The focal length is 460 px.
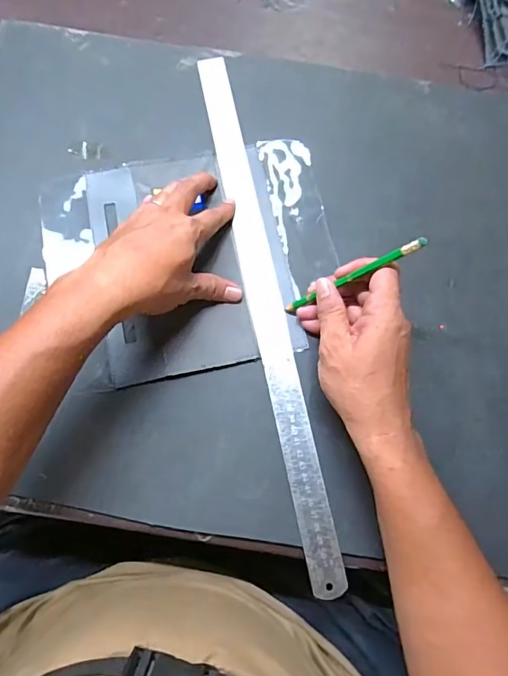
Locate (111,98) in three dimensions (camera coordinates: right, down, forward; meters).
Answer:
(-0.148, -0.249, 0.482)

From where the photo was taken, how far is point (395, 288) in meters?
0.352

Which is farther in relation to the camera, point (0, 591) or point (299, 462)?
point (0, 591)

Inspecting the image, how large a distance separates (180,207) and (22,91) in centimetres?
25.1

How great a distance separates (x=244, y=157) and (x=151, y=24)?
205 millimetres

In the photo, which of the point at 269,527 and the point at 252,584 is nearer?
the point at 269,527

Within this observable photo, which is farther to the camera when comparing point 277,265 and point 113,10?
point 113,10

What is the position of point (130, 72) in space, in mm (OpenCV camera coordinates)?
(-131, -282, 491)

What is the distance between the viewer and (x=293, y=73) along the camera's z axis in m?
0.488

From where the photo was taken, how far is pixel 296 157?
0.464m

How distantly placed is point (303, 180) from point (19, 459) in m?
0.350

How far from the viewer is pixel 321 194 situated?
0.456 m

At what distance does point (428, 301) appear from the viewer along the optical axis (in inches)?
17.07

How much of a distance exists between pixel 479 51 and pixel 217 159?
31.8 centimetres

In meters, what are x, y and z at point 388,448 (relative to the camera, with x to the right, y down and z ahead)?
(0.096, 0.078, 0.330)

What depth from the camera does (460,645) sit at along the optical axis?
305 mm

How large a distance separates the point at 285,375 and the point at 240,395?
1.72 inches

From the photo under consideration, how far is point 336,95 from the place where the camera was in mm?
483

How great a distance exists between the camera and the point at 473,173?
0.471 m

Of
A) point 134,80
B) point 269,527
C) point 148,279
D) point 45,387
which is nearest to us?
point 45,387

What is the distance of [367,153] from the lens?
46.6 centimetres

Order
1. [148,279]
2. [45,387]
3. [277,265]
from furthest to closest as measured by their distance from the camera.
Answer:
[277,265] > [148,279] > [45,387]

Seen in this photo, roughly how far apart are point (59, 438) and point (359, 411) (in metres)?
0.253
